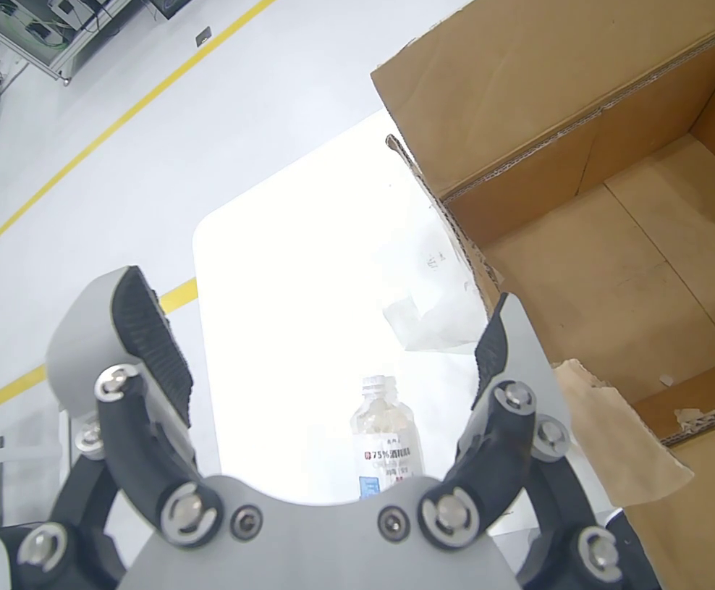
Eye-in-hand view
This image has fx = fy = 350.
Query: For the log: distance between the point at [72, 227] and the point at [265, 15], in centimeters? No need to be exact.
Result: The distance is about 173 cm.
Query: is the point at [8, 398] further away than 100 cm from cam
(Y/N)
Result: Y
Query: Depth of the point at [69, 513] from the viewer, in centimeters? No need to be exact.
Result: Its depth is about 7 cm.
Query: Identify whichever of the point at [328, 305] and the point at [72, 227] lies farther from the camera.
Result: The point at [72, 227] is deeper.
